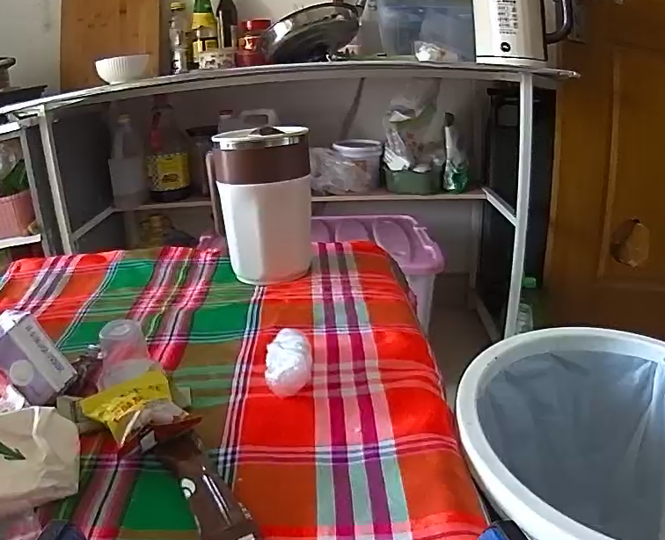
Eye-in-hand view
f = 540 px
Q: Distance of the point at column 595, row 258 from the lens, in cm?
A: Approx. 124.5 centimetres
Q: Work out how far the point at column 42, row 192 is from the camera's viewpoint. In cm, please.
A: Approx. 105.9 centimetres
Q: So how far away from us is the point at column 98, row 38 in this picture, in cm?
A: Approx. 131.3 centimetres
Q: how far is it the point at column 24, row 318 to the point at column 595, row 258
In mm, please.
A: Approx. 1277 millimetres
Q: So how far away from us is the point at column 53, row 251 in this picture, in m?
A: Approx. 1.114 metres
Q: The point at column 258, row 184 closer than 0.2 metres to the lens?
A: No
